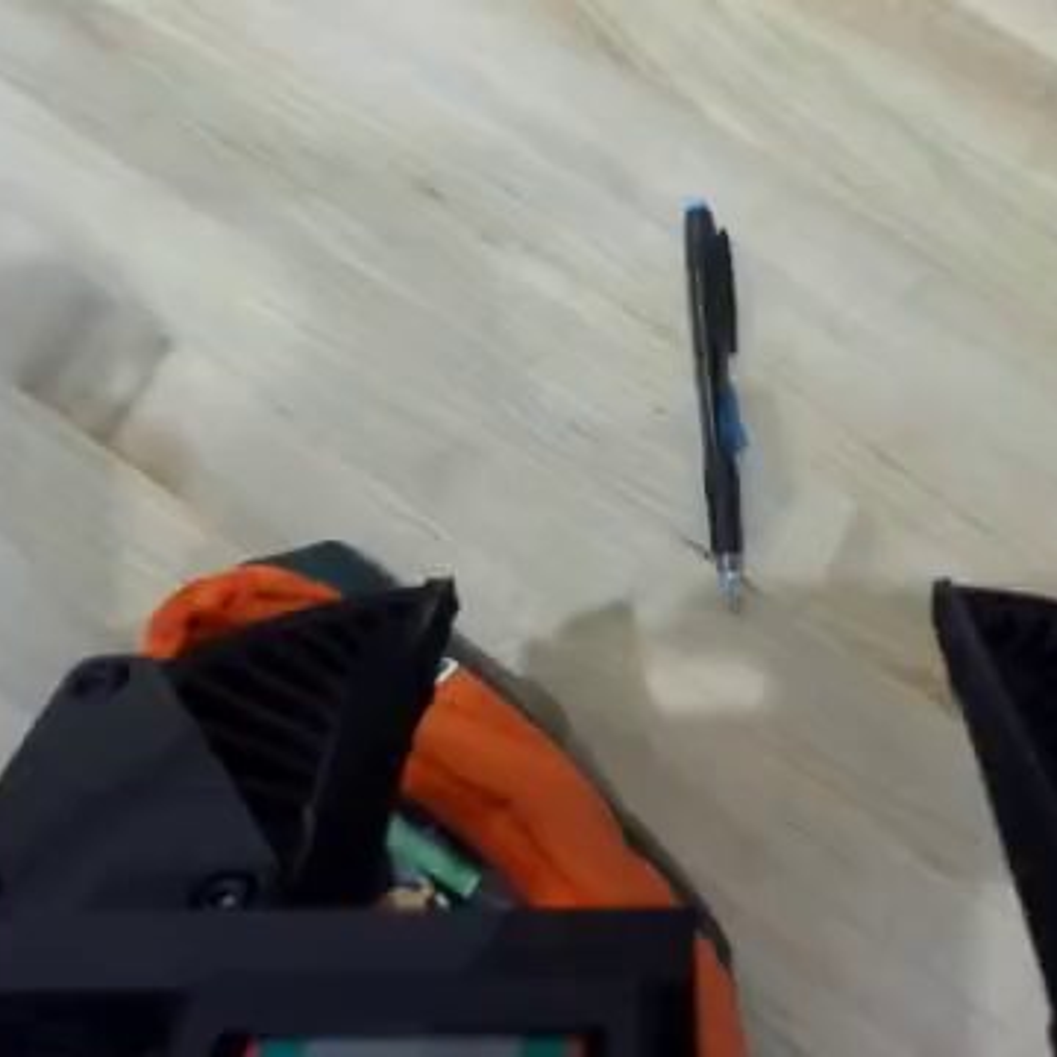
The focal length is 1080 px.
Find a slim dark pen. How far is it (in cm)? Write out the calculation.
Location: (706, 239)
Opposite edges: (703, 203), (737, 603)
Size in pixels = √((737 − 703)² + (603 − 203)²) = 401 px
True size ≈ 14.6 cm
Depth = focal length × true size ÷ size in pixels = 1080 × 14.6 ÷ 401 = 39.3 cm
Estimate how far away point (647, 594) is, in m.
0.382
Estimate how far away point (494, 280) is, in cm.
39.8
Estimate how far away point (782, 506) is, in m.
0.385
